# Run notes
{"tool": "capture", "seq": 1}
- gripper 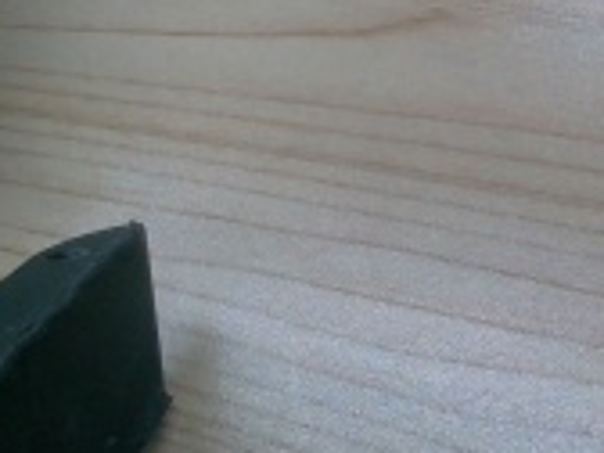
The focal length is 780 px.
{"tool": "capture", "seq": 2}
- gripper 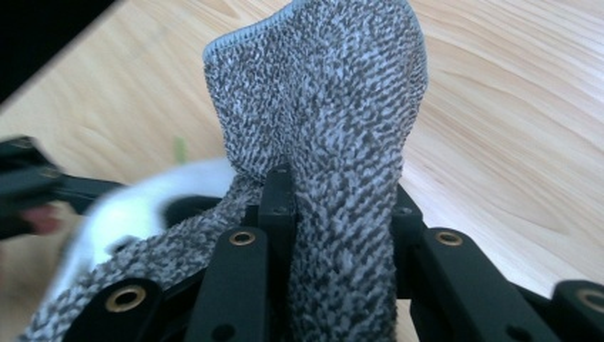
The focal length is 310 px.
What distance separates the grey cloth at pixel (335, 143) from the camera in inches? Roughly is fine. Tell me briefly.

Around 3 inches.

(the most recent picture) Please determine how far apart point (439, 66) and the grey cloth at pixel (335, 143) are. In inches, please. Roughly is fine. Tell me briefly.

Approximately 7 inches.

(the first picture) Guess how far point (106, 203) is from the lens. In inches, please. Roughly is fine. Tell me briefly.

Maybe 5 inches.

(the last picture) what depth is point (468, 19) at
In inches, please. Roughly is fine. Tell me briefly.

8 inches from the camera.

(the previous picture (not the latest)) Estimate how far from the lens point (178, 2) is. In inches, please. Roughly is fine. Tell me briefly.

Around 5 inches.

